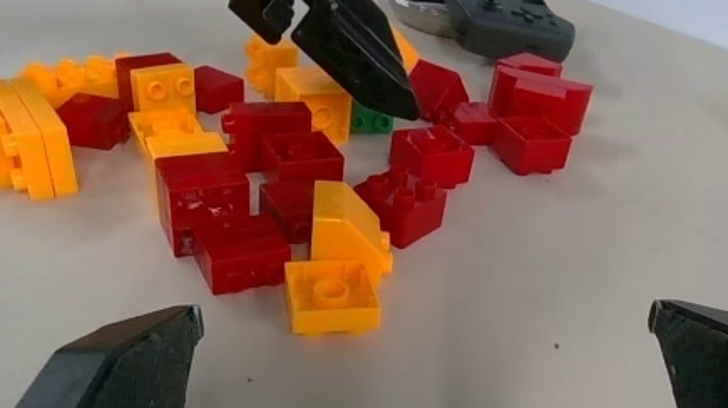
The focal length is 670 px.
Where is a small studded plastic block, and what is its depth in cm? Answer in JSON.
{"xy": [529, 146], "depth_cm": 35.1}
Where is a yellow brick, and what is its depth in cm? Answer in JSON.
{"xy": [347, 234], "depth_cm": 24.3}
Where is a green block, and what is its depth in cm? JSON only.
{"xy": [369, 121], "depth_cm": 37.1}
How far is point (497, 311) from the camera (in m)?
0.26
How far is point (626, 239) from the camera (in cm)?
32.2
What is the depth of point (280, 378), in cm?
21.7
